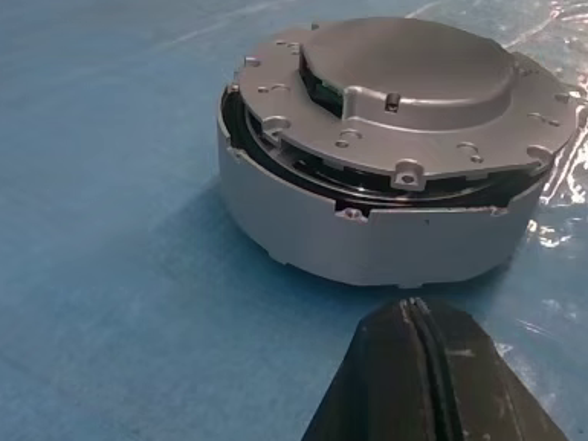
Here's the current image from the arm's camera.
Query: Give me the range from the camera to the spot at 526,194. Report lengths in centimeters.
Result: 14.0 centimetres
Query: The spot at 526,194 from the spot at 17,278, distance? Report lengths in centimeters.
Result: 13.1 centimetres
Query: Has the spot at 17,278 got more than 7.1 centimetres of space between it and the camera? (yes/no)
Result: yes
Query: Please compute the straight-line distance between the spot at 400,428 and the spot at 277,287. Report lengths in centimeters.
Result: 10.0 centimetres
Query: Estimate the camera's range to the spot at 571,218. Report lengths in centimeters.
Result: 18.8 centimetres
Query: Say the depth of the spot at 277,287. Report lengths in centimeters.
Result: 16.1 centimetres
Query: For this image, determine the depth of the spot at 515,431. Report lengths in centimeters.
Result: 6.3 centimetres
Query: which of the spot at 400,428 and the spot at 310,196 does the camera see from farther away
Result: the spot at 310,196
